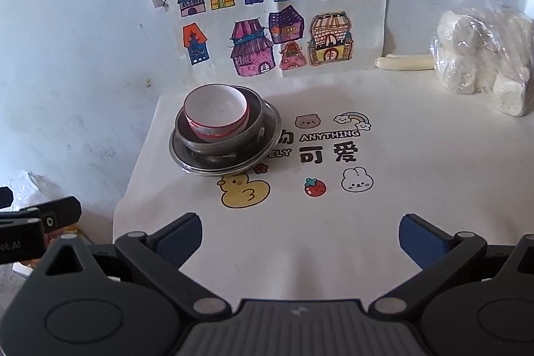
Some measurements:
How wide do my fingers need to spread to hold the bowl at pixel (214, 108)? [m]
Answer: 0.087 m
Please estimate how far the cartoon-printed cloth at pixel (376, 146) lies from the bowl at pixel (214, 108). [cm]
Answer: 22.8 cm
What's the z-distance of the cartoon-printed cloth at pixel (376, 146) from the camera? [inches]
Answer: 16.6 in
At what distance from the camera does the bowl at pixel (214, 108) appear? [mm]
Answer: 404 mm
